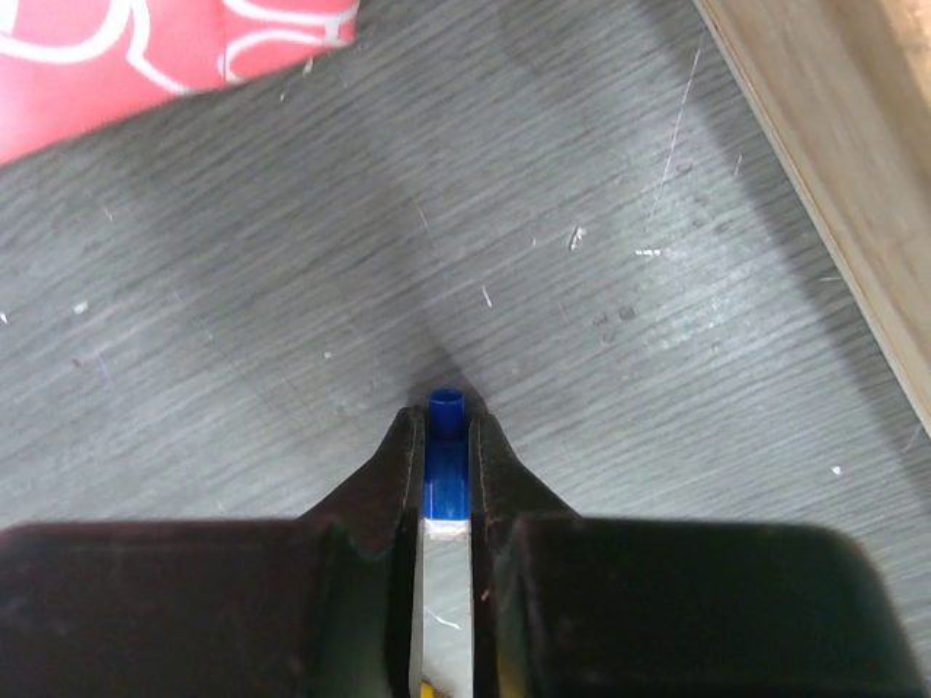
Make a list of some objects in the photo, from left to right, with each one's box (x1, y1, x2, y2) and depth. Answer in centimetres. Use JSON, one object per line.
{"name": "red fabric", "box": [0, 0, 358, 163], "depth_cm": 9.0}
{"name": "wooden board", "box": [695, 0, 931, 429], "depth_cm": 9.6}

